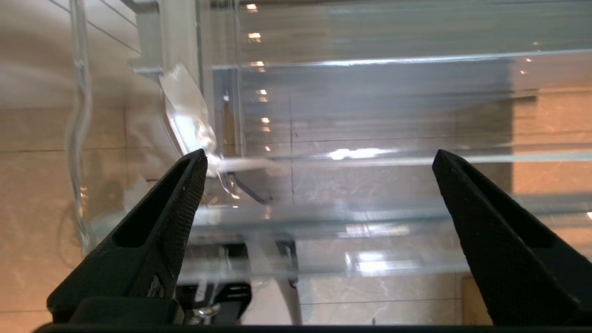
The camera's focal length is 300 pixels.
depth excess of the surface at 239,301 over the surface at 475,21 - 644 millimetres
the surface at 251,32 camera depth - 311 millimetres
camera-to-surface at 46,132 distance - 1043 millimetres
